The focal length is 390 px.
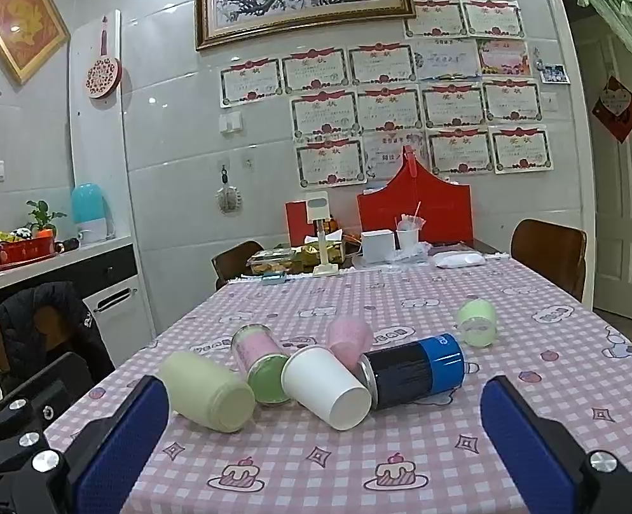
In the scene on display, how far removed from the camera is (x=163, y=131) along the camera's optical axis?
1666 millimetres

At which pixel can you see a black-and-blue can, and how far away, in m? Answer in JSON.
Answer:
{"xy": [414, 367], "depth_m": 0.400}

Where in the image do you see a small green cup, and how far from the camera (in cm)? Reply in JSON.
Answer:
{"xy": [478, 322], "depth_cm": 52.0}

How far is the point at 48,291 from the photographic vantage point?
1060 millimetres

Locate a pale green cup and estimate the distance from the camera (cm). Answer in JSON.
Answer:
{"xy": [211, 392], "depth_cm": 38.0}

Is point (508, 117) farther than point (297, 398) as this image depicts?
Yes

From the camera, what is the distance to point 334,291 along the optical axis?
939 millimetres

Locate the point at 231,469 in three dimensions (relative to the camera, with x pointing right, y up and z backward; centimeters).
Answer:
(-8.3, -20.5, -33.6)

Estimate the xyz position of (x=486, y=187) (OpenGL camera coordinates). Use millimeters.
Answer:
(710, 293, -1522)

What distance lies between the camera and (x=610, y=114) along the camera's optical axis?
1.85 metres

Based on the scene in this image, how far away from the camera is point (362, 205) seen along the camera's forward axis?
144.1 cm

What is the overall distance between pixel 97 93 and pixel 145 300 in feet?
3.50

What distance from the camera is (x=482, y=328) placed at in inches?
20.41

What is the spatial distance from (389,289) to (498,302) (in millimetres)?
270

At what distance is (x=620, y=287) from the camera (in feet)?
6.51

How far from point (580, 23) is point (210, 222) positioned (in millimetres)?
2641

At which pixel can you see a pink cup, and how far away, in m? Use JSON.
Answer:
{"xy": [349, 340], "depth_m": 0.505}

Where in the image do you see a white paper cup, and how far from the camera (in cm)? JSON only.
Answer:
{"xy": [325, 389], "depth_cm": 38.6}

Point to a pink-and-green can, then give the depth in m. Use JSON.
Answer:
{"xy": [265, 364], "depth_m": 0.441}

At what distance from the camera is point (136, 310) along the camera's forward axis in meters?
1.72

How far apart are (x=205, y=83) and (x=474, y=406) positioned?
1679 mm

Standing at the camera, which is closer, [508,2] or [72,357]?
[72,357]

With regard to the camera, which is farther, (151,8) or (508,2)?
(151,8)
